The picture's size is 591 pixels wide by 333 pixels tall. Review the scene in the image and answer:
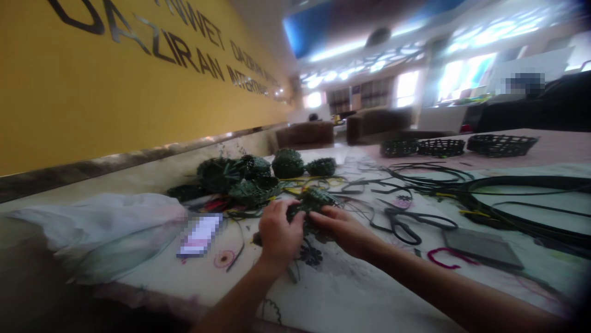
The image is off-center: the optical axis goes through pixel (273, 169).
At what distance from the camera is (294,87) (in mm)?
4643

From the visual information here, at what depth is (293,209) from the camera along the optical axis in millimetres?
301

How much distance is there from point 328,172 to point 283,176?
0.743 feet

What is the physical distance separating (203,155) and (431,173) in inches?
44.20

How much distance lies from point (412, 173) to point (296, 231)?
0.65m

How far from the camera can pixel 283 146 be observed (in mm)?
2048

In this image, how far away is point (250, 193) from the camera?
654 millimetres

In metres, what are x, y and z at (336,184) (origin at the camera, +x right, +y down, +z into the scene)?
(0.265, 0.082, 0.606)

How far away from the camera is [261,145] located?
1.83 meters

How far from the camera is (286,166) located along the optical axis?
74.2cm

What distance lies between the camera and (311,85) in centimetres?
440.5

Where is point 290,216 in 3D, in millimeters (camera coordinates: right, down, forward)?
(35, 128, 295)

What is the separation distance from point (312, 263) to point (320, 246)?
0.05 metres

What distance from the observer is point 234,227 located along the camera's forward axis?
1.528 feet

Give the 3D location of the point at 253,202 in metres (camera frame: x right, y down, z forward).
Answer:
(-0.074, 0.163, 0.534)

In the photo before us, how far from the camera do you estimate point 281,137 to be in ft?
6.33

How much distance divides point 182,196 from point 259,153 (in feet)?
4.13
